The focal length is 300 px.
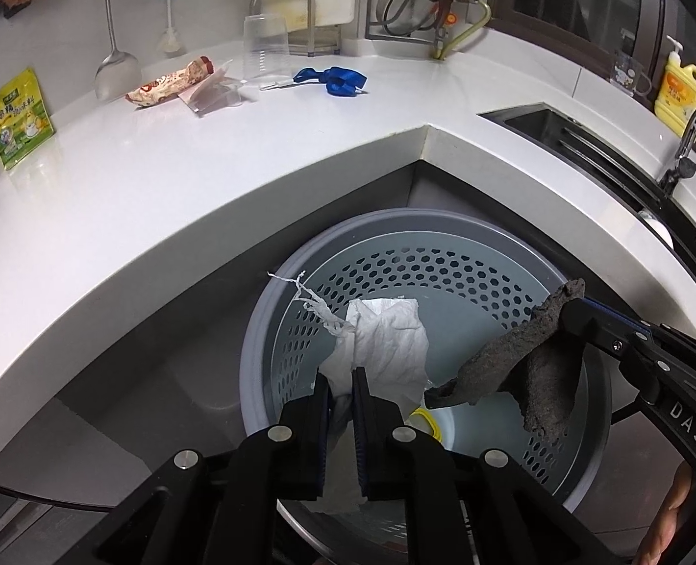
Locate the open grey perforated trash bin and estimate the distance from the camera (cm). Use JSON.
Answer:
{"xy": [260, 345], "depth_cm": 16.6}

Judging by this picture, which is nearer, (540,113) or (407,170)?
(407,170)

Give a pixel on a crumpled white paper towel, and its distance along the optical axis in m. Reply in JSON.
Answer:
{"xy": [387, 345], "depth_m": 0.137}

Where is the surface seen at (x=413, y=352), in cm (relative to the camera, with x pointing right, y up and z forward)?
(3.3, -3.4, 14.4)

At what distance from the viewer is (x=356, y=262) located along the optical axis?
10.09 inches

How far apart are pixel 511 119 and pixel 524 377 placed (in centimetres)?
31.9

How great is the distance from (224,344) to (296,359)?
2.35 inches

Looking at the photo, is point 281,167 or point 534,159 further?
point 534,159

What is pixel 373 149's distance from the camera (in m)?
0.196

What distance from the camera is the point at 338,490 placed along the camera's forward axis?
0.369ft

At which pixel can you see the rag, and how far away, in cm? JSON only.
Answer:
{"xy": [530, 350], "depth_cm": 14.0}

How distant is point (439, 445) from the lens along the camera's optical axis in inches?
2.75

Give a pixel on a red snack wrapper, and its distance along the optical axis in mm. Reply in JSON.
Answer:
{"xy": [169, 86], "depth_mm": 273}

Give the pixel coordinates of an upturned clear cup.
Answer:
[266, 46]

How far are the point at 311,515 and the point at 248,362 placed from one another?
0.091 metres

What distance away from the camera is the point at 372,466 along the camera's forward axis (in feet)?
0.215

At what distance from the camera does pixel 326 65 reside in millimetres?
392

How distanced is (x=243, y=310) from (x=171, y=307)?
5.9 centimetres

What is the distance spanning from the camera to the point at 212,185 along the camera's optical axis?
5.74 inches

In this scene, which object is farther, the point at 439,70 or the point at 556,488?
the point at 439,70

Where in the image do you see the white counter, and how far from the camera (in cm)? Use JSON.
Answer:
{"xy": [191, 178], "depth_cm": 15.1}

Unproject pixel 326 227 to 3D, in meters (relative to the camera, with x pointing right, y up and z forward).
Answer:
(-0.017, 0.043, 0.234)

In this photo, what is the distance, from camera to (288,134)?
0.190 meters
